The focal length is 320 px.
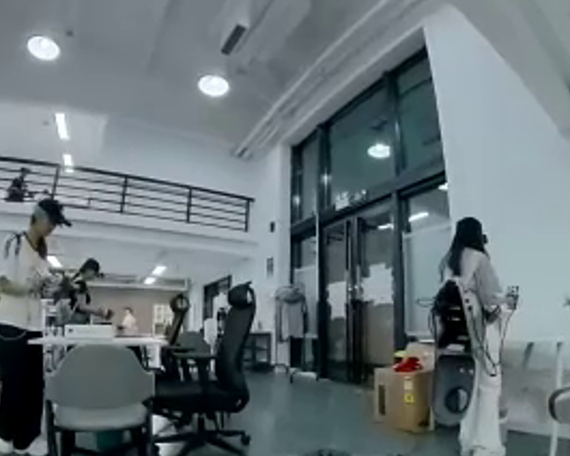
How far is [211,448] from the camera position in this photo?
188.8 cm

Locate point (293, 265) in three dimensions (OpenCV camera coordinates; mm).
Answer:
(148, 676, 5883)

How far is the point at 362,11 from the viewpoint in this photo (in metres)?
4.495

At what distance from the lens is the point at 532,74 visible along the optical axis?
1.708 metres

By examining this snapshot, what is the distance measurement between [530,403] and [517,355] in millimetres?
442

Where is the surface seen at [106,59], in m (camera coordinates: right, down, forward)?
(-3.230, -3.128, 5.541)

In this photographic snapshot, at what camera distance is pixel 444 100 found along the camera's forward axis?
3.296 meters

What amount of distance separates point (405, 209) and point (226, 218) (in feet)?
12.277

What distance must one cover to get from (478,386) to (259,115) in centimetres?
649.0

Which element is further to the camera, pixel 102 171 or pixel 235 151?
pixel 235 151

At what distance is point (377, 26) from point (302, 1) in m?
1.098

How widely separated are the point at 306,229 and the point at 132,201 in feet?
10.579

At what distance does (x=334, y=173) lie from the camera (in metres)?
5.516

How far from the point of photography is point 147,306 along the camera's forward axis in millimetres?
7110

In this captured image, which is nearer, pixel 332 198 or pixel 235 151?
pixel 332 198

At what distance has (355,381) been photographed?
4.023 metres

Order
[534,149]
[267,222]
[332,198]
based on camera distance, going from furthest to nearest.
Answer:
[267,222] > [332,198] > [534,149]

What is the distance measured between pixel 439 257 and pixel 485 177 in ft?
3.671

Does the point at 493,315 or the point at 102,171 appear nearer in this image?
the point at 493,315

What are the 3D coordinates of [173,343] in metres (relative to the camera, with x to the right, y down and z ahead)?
(-0.909, 0.882, 2.441)

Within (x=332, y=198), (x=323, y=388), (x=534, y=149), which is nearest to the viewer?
(x=534, y=149)

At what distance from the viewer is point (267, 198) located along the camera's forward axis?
21.272ft

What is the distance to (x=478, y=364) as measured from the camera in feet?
5.584
